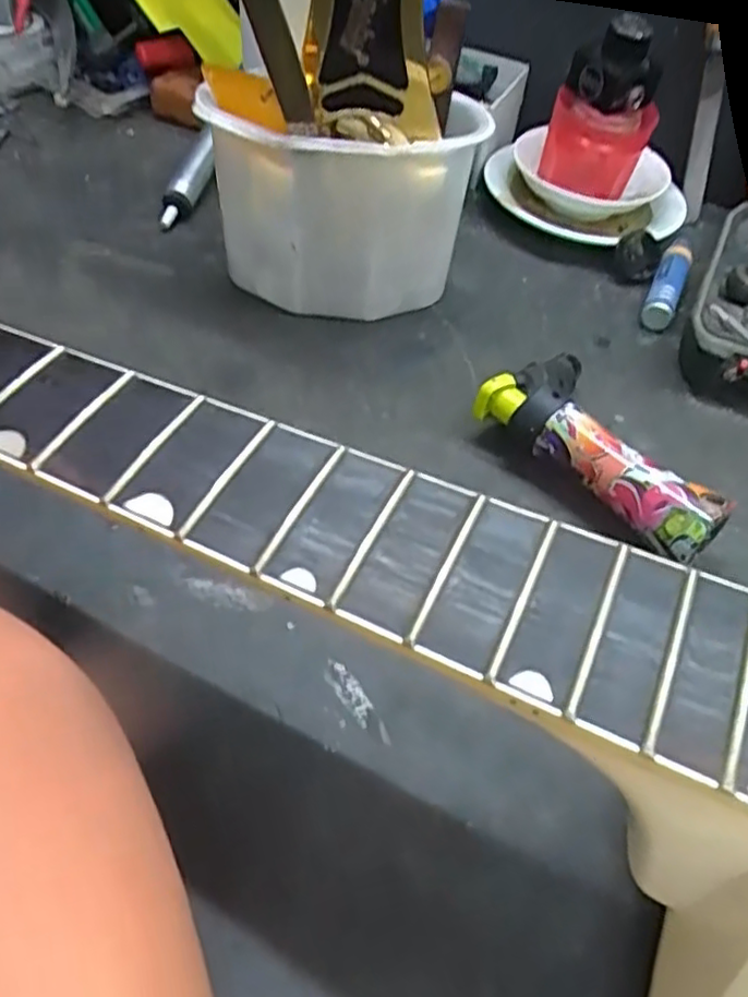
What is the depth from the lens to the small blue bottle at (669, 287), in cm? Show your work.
Opposite edges: (684, 244), (649, 332)
Physical size across the view ≈ 5.8 cm
Size in pixels = √((684 - 649)² + (332 - 244)²) = 95 px
Focal length ≈ 730 px
Distance from the camera = focal length · physical size / size in pixels = 730 · 5.8 / 95 = 44.6 cm
